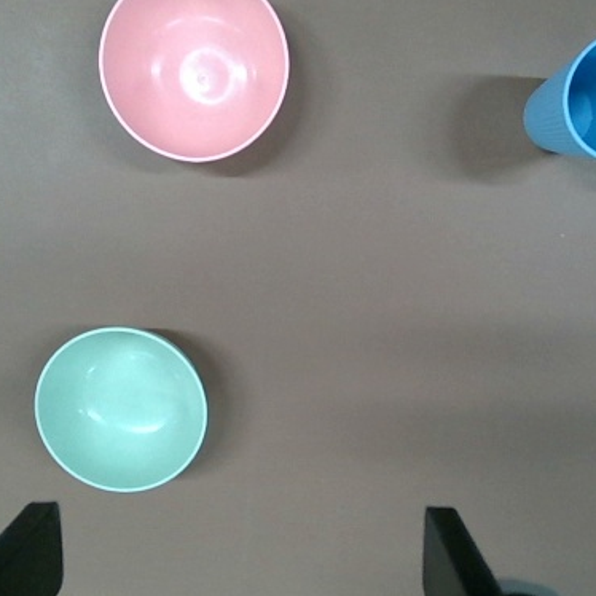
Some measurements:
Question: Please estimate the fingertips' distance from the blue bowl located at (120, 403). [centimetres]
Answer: 38.8 centimetres

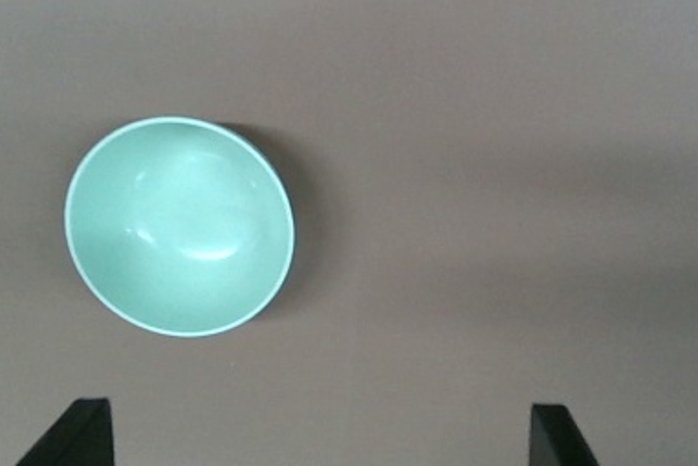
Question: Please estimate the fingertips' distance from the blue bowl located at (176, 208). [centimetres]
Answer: 31.7 centimetres

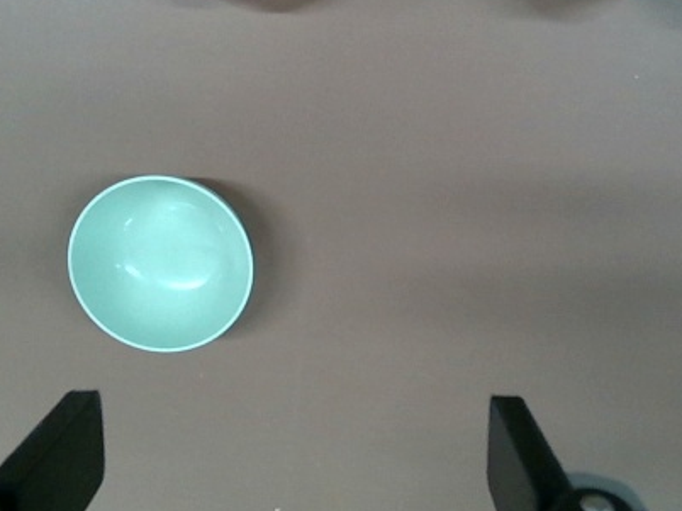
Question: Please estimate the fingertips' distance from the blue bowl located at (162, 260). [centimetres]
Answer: 38.4 centimetres

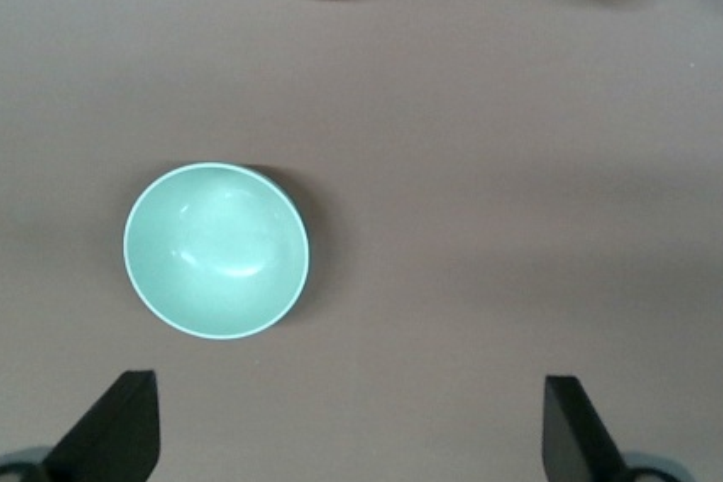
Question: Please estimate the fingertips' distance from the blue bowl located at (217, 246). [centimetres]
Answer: 38.2 centimetres

